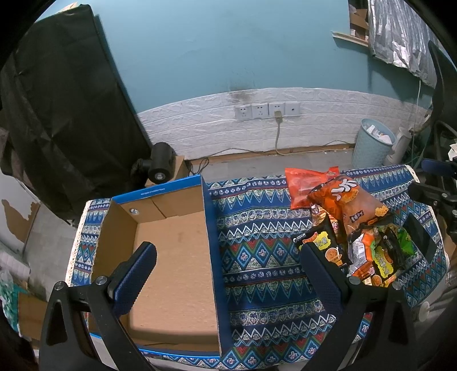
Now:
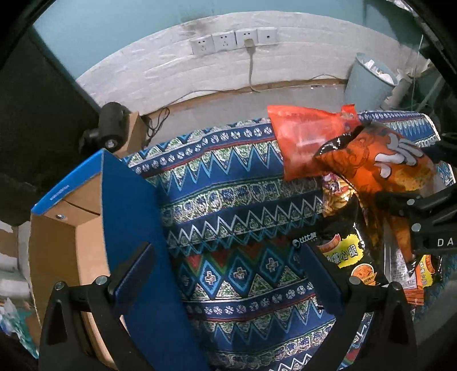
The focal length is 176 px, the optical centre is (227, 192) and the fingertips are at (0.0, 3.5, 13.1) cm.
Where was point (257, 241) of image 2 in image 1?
[273, 238]
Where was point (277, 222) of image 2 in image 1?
[285, 230]
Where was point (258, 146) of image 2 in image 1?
[278, 190]
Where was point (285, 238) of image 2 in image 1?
[289, 239]
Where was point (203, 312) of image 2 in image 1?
[235, 279]
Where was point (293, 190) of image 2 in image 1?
[295, 215]
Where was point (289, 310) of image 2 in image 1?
[289, 282]
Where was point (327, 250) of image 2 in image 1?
[310, 241]
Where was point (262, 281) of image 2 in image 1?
[274, 259]
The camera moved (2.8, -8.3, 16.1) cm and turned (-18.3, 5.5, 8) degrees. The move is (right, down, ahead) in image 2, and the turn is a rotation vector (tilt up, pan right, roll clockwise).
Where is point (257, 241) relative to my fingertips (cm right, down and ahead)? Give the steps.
Match in image 1: (273, 238)
Lens distortion: small
Without the rotation = (273, 238) rotated by (18.3, -5.5, -8) degrees = (256, 175)
Disparity in y = 175 - 241 = -66 px
Pixels from centre = 175 - 192 = -17 px
Depth = (focal length * move down - pixels from centre * move ahead) / disparity = (176 * (-8.3) - (-17) * 16.1) / (-66) = (-1460.8 - (-273.7)) / (-66) = -1187.1 / (-66) = 18.0 cm
Right of the camera: about 3.2 cm
Down from the camera: about 5.2 cm
From the fingertips = (right, down, depth) - fingertips = (3.2, 5.2, 18.0) - (0.0, 3.5, 13.1) = (3.2, 1.7, 4.9) cm
Between the fingers? no
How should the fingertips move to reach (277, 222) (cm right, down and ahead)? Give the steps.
Match in image 1: (285, 230)
Lens distortion: small
Without the rotation = (285, 230) rotated by (18.3, -5.5, -8) degrees = (267, 166)
Disparity in y = 166 - 222 = -56 px
Pixels from centre = 166 - 192 = -26 px
Depth = (focal length * move down - pixels from centre * move ahead) / disparity = (176 * (-8.3) - (-26) * 16.1) / (-56) = (-1460.8 - (-418.6)) / (-56) = -1042.2 / (-56) = 18.6 cm
Right of the camera: about 5.5 cm
Down from the camera: about 3.3 cm
From the fingertips = (right, down, depth) - fingertips = (5.5, 3.3, 18.6) - (0.0, 3.5, 13.1) = (5.5, -0.2, 5.5) cm
Between the fingers? no
